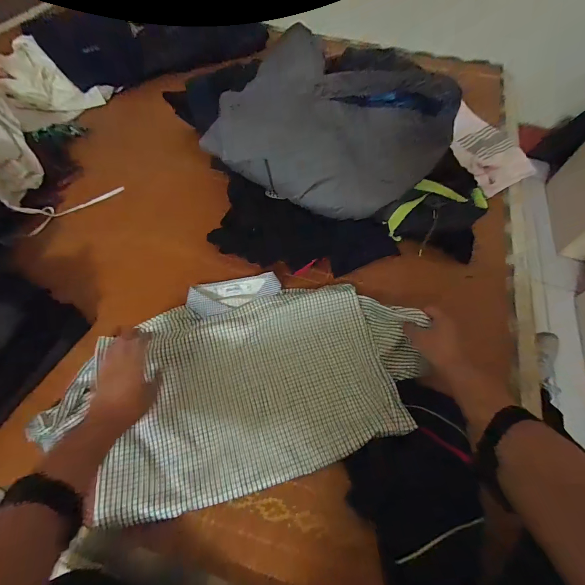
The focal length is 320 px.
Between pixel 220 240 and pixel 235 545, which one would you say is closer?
pixel 235 545

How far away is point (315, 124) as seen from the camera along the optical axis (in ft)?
2.237

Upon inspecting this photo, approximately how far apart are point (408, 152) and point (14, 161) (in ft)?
2.917

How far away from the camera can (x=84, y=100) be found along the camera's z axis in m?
1.024

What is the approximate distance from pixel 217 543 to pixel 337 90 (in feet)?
2.728

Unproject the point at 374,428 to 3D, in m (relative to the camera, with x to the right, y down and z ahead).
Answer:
(0.134, 0.221, 0.520)

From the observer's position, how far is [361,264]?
765mm

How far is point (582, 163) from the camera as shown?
4.133ft

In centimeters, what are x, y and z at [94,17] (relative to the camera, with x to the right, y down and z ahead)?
(-59.1, -82.1, 95.5)

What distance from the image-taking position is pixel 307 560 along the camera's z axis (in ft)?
1.512

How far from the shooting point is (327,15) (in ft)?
5.976

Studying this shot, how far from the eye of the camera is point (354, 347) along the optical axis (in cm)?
61.9

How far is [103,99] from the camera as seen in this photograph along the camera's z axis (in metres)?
1.047

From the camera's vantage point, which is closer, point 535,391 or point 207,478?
point 207,478

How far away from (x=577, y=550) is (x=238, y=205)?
2.418ft

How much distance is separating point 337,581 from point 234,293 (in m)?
0.500

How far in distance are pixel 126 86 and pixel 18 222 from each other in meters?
0.656

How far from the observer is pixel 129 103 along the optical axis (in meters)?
1.059

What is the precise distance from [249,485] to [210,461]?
0.242 feet

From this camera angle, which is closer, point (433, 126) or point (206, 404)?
point (206, 404)

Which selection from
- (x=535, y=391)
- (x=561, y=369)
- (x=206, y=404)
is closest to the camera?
(x=206, y=404)

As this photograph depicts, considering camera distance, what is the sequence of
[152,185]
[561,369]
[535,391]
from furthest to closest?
1. [561,369]
2. [152,185]
3. [535,391]

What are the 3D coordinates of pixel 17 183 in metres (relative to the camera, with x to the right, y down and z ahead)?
(-0.638, -0.254, 0.744)
